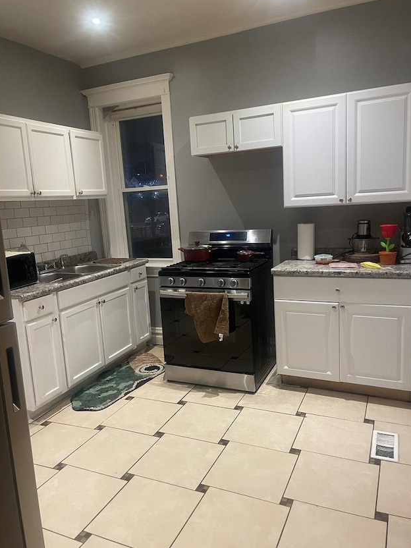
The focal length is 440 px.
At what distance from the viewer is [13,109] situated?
3.50m

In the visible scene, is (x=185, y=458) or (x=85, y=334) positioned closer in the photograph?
(x=185, y=458)

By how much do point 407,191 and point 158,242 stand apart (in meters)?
2.33

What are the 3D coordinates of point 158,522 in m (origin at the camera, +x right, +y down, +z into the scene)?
(-0.22, 1.14, 2.00)

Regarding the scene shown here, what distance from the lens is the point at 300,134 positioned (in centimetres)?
315

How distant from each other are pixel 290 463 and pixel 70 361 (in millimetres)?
1748

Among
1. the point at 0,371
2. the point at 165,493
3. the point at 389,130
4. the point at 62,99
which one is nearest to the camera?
the point at 0,371

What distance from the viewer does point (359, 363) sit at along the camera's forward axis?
3.00m

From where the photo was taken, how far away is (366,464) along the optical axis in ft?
7.66

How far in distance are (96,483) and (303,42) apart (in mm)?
3350

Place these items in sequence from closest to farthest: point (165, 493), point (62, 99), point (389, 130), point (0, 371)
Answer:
1. point (0, 371)
2. point (165, 493)
3. point (389, 130)
4. point (62, 99)

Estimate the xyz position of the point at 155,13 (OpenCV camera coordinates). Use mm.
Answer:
(-363, -1902, 3198)

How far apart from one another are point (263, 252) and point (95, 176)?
1.65 m

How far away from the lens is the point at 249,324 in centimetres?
316

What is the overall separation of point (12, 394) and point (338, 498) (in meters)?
1.59

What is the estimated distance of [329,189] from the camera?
10.3 ft

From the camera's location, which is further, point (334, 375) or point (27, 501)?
point (334, 375)

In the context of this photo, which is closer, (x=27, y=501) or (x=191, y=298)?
(x=27, y=501)

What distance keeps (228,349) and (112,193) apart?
2095 mm

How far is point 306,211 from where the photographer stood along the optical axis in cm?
356

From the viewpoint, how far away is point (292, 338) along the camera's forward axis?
125 inches

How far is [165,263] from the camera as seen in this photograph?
429 centimetres

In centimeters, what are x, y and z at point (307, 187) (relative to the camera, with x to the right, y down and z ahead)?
(75, -63, 320)
